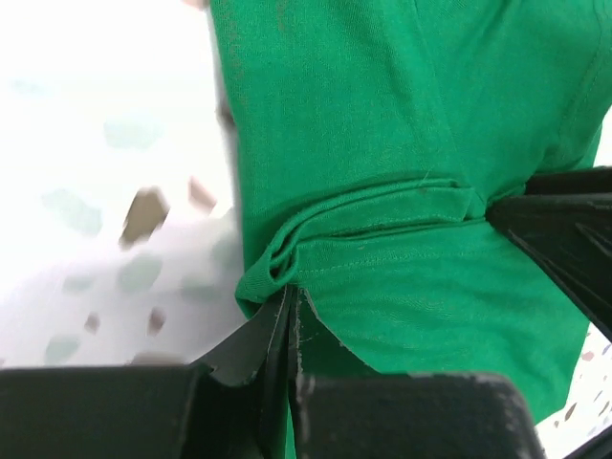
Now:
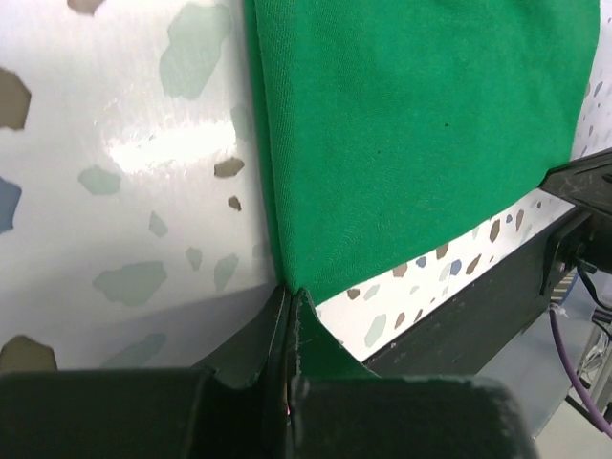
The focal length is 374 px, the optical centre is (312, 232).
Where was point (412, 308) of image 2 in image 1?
out of view
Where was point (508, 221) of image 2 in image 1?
out of view
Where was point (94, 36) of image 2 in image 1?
out of view
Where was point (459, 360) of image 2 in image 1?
out of view
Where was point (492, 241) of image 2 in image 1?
out of view
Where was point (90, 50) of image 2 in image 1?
out of view
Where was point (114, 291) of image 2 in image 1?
out of view
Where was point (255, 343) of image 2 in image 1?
on the gripper
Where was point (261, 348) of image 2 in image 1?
on the gripper
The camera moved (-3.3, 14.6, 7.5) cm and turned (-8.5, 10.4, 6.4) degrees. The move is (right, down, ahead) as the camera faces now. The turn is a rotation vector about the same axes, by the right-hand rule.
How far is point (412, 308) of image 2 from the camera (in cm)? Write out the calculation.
In image 1: out of view, so can't triangulate
Estimated depth ≈ 23.0 cm
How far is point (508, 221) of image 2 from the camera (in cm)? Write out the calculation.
In image 1: out of view, so can't triangulate
Estimated depth ≈ 28.2 cm
